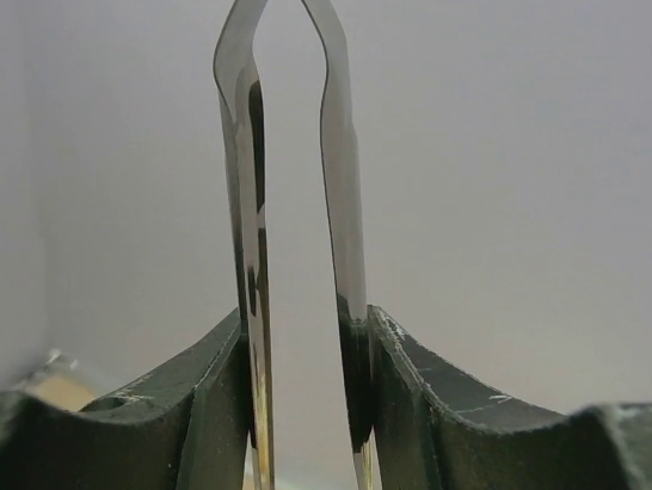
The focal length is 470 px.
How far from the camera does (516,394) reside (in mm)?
496

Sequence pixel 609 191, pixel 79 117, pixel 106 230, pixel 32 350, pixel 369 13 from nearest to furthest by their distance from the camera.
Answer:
pixel 609 191 → pixel 369 13 → pixel 79 117 → pixel 106 230 → pixel 32 350

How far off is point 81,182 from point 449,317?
1.710 feet

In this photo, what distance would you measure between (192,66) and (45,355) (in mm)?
596

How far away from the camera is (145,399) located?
74 millimetres

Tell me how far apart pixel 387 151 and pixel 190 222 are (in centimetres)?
27.4

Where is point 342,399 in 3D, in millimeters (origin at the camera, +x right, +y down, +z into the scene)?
(20, 198, 595)

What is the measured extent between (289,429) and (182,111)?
44.0 cm

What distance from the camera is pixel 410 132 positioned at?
449 millimetres

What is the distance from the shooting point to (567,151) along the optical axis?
15.90 inches

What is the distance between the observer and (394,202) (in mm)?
478

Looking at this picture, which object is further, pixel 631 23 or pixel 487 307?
pixel 487 307

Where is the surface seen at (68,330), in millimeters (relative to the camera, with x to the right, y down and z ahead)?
(-438, 145, 780)

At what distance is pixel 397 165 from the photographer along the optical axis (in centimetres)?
46.5

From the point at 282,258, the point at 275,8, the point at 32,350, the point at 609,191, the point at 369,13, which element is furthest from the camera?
the point at 32,350

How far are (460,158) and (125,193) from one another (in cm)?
43.0

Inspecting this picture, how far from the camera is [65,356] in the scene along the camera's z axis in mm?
807

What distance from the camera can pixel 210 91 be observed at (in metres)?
0.52

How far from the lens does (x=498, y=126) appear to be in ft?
1.37

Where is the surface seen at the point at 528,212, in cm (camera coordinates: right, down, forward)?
(18.4, -3.0, 43.2)

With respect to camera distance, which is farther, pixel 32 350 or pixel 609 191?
pixel 32 350

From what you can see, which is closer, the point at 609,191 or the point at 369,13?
the point at 609,191

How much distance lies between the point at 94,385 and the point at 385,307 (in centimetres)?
53.3
